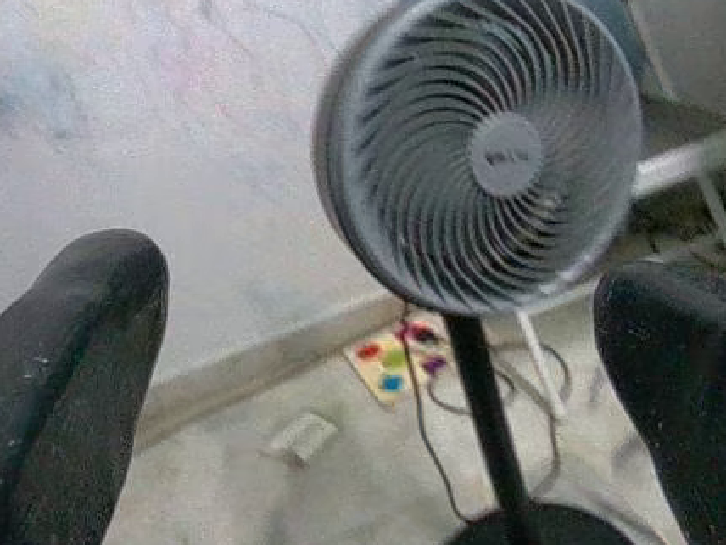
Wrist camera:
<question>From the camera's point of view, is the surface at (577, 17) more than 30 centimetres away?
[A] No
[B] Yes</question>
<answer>B</answer>
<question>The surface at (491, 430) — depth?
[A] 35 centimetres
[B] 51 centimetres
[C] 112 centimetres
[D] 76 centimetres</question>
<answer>D</answer>
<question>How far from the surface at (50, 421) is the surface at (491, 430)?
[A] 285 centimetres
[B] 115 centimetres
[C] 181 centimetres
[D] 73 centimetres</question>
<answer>D</answer>
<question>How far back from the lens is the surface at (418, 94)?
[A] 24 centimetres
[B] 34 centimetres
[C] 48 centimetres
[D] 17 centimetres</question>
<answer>C</answer>
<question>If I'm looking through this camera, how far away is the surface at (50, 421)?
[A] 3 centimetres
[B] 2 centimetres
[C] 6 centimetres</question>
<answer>C</answer>
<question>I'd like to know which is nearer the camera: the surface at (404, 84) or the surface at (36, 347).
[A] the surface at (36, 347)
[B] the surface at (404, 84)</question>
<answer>A</answer>
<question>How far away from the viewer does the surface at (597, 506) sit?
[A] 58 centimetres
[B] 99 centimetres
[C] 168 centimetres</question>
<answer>B</answer>
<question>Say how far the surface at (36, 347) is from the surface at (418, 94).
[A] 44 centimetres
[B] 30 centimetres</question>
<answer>A</answer>
